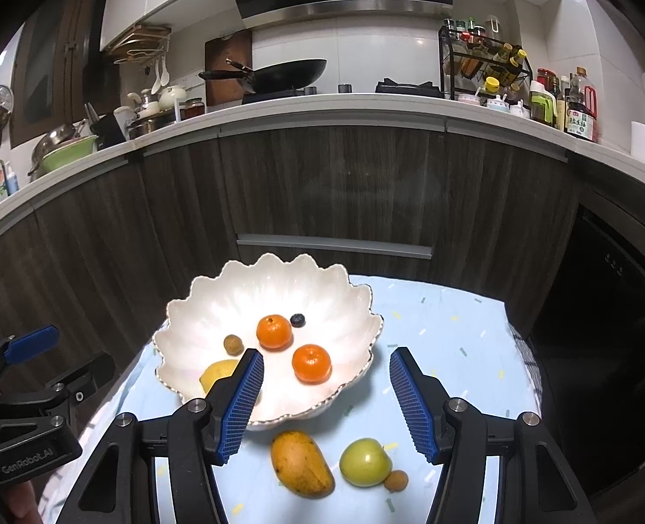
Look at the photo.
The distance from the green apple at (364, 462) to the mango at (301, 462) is 0.056 metres.
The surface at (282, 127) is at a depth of 0.602 metres.
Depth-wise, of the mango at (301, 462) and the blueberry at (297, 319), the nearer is the mango.
